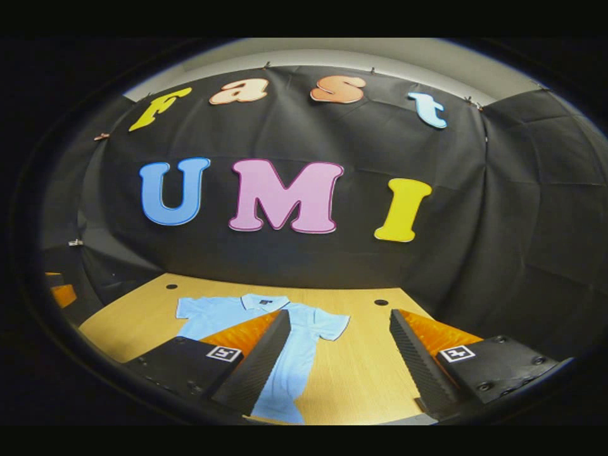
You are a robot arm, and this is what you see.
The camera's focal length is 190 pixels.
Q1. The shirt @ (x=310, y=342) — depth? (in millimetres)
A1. 433 mm or so.

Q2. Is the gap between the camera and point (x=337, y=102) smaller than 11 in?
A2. Nope

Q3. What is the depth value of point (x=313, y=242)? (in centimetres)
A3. Estimated at 70.5 cm.

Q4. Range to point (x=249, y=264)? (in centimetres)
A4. 74.4 cm.

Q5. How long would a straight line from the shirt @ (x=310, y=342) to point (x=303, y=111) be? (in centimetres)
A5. Looks like 81.4 cm.

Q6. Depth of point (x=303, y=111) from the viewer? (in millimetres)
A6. 538 mm or so.

